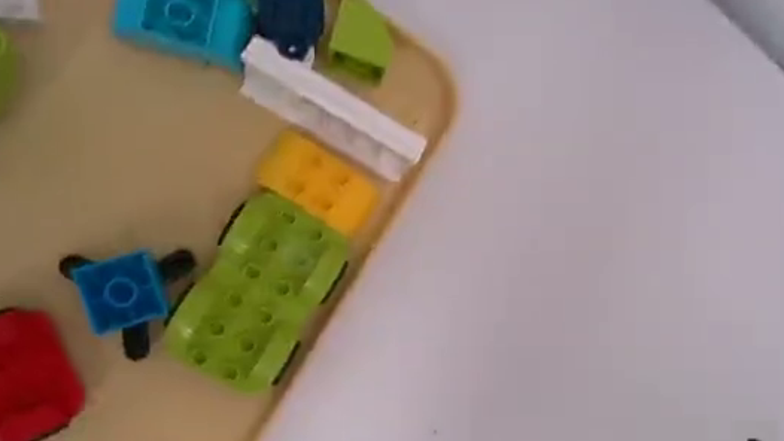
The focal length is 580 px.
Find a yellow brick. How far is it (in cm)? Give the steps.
Pixel: (316, 181)
Edge pixels: (268, 153), (374, 214)
Size in pixels = √((374 − 268)² + (214 − 153)²) = 122 px
Real size ≈ 6.4 cm
Depth = focal length × real size / size in pixels = 580 × 6.4 / 122 = 30.4 cm
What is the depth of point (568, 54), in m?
0.37
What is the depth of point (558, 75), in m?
0.37
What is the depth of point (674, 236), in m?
0.40
